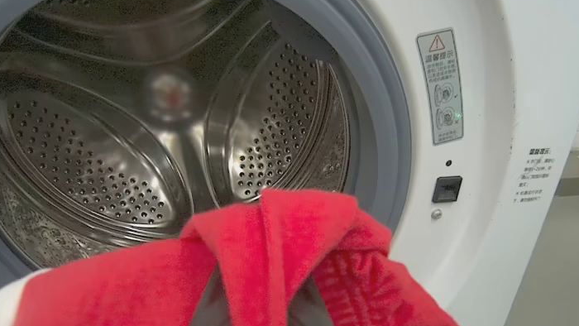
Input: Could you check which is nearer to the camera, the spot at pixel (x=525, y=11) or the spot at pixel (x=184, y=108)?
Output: spot at pixel (x=525, y=11)
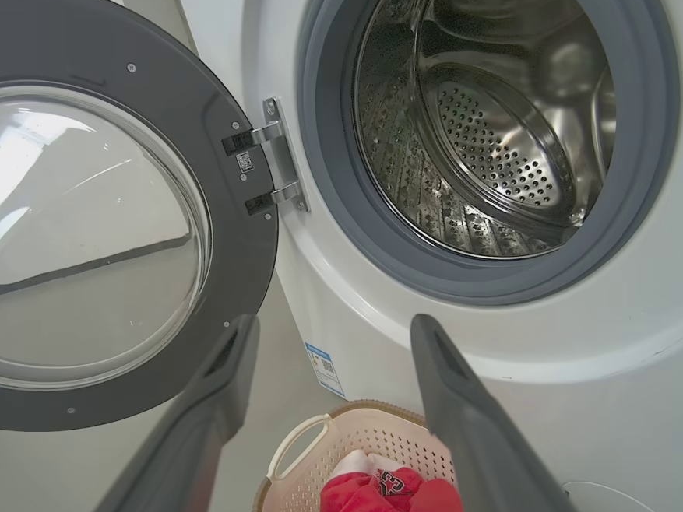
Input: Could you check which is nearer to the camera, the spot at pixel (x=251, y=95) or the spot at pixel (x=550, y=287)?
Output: spot at pixel (x=550, y=287)
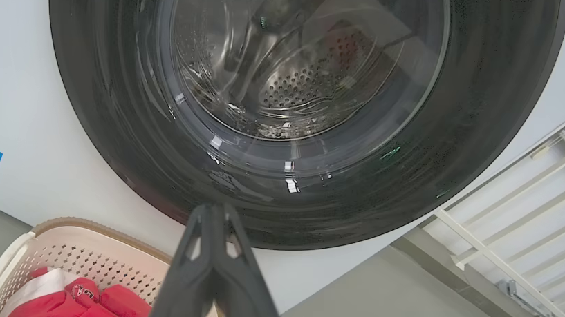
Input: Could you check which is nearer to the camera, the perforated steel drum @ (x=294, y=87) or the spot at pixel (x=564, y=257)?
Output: perforated steel drum @ (x=294, y=87)
